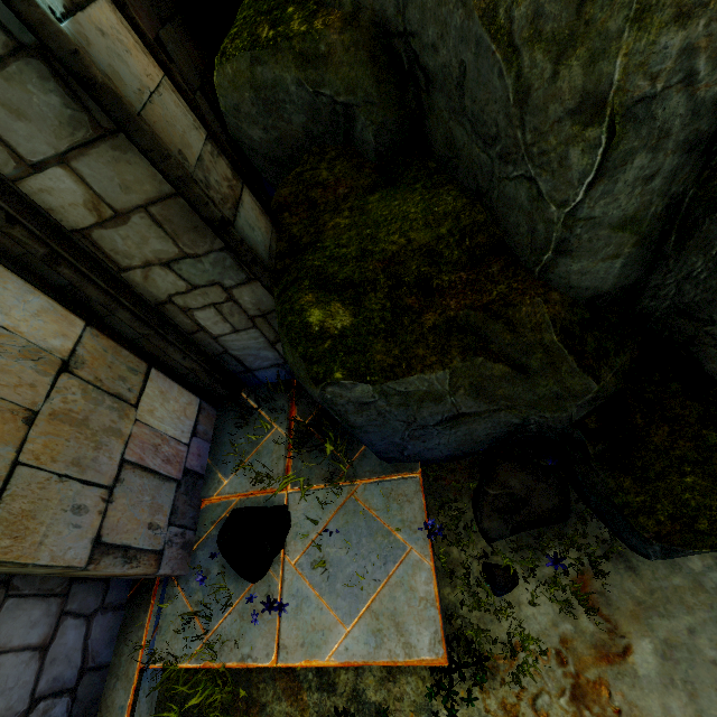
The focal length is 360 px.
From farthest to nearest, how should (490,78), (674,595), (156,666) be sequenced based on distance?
1. (156,666)
2. (674,595)
3. (490,78)

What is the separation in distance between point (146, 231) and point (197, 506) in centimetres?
235

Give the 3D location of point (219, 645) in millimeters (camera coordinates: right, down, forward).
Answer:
(-1021, 2103, 2623)

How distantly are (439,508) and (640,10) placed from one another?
2.81m

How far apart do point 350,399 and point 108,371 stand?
183 centimetres

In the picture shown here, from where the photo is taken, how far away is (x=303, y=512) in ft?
9.62

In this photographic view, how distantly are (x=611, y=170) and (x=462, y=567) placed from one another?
2485mm

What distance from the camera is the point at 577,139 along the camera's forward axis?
4.79ft

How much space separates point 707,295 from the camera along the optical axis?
1804 millimetres

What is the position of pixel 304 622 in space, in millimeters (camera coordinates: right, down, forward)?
(-382, 1856, 2521)

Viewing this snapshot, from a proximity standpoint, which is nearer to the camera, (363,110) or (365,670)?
(365,670)

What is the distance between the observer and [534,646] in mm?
2236

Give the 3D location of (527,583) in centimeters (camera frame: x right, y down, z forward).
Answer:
(112, 150, 239)

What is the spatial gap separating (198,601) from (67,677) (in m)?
0.89

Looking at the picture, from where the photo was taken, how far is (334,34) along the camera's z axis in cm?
266

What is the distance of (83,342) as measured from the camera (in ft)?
8.16

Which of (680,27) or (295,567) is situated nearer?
(680,27)

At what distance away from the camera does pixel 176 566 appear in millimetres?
2867

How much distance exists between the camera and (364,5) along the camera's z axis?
8.18ft

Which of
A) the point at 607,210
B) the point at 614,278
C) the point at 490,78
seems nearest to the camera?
the point at 607,210

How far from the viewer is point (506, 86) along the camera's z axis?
5.39 ft

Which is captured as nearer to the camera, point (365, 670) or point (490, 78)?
point (490, 78)

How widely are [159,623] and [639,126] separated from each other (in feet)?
13.9
